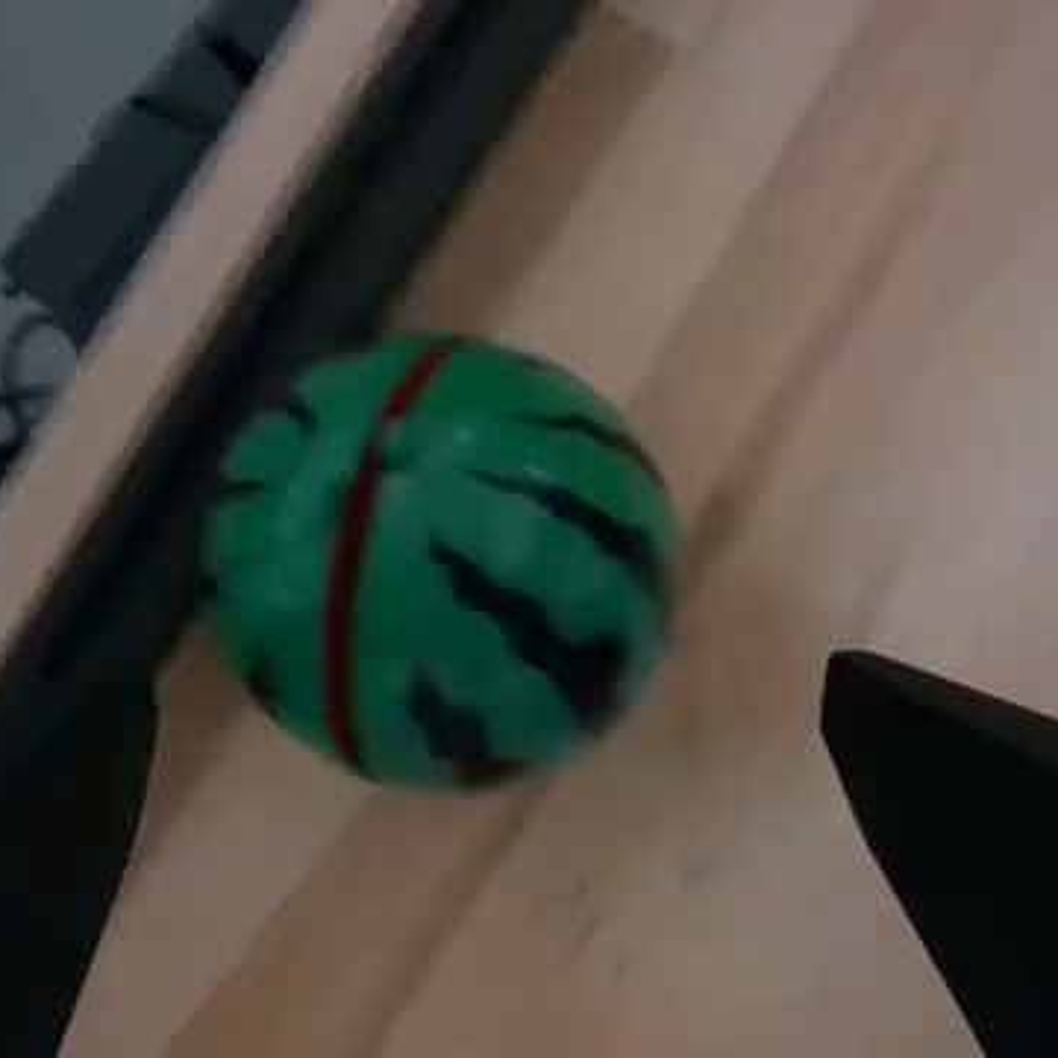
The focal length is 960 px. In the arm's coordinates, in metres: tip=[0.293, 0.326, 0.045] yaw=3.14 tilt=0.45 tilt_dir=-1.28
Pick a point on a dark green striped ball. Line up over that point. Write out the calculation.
Dark green striped ball: pixel (442, 559)
Going straight down, the gripper lands at: (499, 704)
Error right in the picture ~ -0.005 m
Error up in the picture ~ 0.016 m
Picture right, in the arm's axes = (cos(yaw), sin(yaw)) = (cos(3.14), sin(3.14)) = (-1.000, 0.002)
Picture up, in the arm's axes = (-sin(yaw), cos(yaw)) = (-0.002, -1.000)
Move = error right * picture right + error up * picture up = -0.005 * (-1.000, 0.002) + 0.016 * (-0.002, -1.000) = (0.005, -0.016) m
Target = tip + move = (0.293, 0.326) + (0.005, -0.016) = (0.298, 0.310) m
Distance to move = sqrt(0.005**2 + (-0.016)**2) = 0.017 m
Lined up before the move (within 0.02 m)? 0.017 < 0.02, so yes
